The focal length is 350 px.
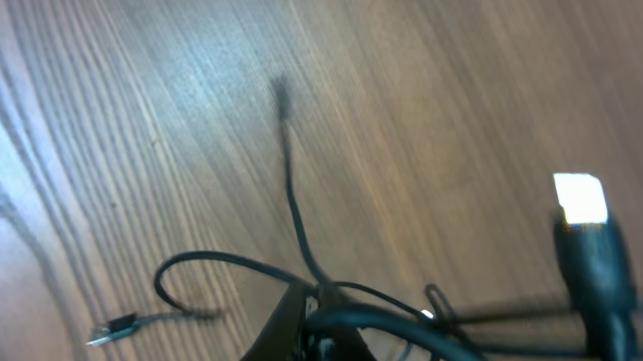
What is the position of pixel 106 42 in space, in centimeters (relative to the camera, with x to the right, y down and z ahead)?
(-15.6, -9.9, 24.9)

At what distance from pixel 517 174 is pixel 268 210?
0.234 m

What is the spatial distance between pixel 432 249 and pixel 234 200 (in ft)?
0.568

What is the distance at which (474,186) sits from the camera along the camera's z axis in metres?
0.321

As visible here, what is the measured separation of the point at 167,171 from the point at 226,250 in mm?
74

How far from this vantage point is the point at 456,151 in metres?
0.317

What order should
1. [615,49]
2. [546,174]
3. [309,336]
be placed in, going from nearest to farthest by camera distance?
[309,336] < [546,174] < [615,49]

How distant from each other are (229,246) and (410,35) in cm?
23.5

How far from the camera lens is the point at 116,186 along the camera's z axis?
9.75 inches

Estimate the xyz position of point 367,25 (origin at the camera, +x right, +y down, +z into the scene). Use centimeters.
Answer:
(3.9, -13.2, 30.0)

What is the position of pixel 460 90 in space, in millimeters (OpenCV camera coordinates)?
(126, -81, 320)

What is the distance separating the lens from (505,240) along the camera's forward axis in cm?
32.7

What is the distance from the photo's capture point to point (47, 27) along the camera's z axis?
240 mm

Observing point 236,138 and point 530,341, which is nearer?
point 236,138

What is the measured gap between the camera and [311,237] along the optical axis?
0.282m

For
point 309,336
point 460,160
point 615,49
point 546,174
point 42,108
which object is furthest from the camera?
point 615,49

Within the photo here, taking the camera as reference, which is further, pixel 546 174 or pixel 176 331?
pixel 546 174

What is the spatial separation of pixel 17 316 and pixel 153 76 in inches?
7.39

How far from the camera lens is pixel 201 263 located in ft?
0.854

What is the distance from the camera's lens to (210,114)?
0.870ft

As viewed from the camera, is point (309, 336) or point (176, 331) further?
point (176, 331)

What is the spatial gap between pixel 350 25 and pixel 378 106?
7.1 centimetres

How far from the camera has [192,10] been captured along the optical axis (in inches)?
10.39
